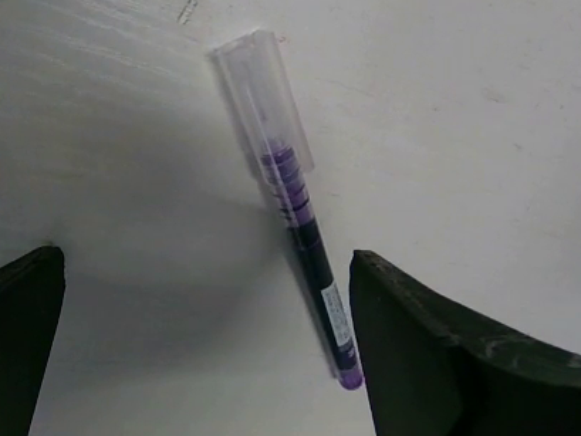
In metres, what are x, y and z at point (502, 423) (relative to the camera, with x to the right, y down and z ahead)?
(0.025, 0.025, 0.071)

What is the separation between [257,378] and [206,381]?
2.0 cm

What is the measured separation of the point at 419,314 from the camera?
10.0 cm

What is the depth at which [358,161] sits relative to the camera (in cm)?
17.0

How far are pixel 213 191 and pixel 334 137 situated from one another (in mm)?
38

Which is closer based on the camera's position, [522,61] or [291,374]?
[522,61]

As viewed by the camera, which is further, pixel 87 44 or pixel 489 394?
pixel 87 44

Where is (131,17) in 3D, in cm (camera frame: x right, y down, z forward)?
(-3.6, -4.5, 12.1)

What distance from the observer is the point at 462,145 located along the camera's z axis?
0.605 ft

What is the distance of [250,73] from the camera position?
0.457 feet

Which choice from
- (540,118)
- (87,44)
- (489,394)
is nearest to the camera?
(489,394)

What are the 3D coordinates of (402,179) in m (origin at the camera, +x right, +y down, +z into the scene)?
(0.035, -0.012, 0.181)

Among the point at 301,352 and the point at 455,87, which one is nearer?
the point at 455,87

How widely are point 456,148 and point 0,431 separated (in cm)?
15.0

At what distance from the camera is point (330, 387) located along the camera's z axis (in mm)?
223

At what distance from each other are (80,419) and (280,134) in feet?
0.37

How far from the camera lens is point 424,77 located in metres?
0.16

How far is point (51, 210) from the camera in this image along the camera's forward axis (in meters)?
0.14

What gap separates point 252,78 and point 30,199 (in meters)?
0.06

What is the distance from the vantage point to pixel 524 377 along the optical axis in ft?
0.22

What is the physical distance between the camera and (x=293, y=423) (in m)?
0.23

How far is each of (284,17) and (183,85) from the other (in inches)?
1.19

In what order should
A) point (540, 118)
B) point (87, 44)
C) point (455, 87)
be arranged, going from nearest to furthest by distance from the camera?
point (87, 44) < point (455, 87) < point (540, 118)
